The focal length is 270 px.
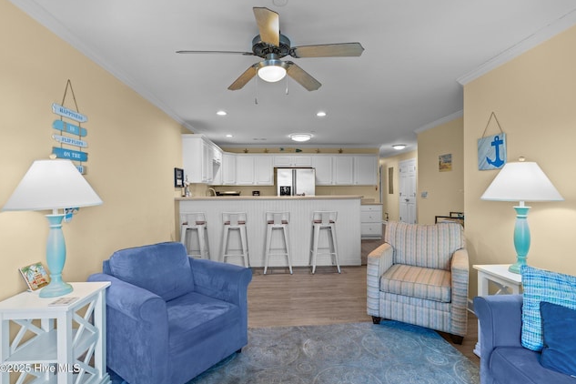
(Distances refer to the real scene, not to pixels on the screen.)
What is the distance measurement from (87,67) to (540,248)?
4024 mm

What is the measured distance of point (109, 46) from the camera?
2.25 metres

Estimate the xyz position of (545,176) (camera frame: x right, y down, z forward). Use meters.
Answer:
(1.82, -0.11, 1.90)

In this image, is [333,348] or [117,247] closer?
[333,348]

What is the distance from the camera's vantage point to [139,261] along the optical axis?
204 centimetres

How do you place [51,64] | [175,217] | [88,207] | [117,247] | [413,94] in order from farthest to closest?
[175,217], [413,94], [117,247], [88,207], [51,64]

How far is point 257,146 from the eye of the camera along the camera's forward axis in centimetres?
705

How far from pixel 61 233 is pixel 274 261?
128 inches

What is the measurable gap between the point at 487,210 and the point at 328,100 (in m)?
2.23

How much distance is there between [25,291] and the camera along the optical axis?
65.7 inches

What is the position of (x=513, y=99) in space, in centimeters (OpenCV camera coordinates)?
(198, -81, 235)

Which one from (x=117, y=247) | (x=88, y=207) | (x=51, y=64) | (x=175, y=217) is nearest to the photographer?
(x=51, y=64)

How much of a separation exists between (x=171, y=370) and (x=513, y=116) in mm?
3267

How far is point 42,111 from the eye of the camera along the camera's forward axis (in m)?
1.84

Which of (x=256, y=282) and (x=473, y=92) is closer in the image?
(x=473, y=92)

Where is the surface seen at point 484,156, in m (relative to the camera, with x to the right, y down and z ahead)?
(1.94, -0.35, 2.65)

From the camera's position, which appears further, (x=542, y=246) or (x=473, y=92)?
(x=473, y=92)

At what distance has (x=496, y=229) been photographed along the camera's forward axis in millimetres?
2559

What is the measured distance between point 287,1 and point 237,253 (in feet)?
12.3

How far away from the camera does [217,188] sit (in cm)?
718

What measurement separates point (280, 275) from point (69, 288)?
114 inches

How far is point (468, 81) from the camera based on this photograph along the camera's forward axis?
2858 millimetres

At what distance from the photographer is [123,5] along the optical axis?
1.74 m
